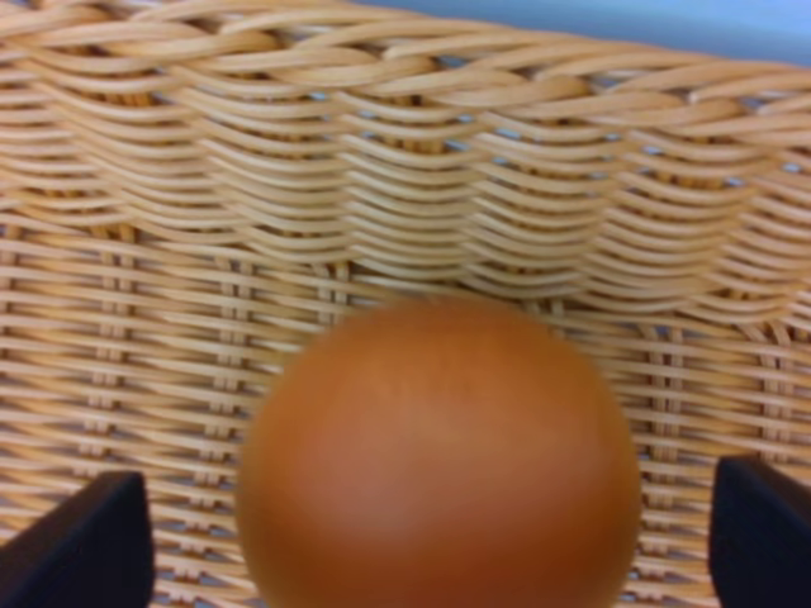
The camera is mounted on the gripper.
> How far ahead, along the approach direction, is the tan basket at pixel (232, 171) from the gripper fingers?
About 48 mm along the axis.
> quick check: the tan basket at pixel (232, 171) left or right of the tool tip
Confirmed: left.
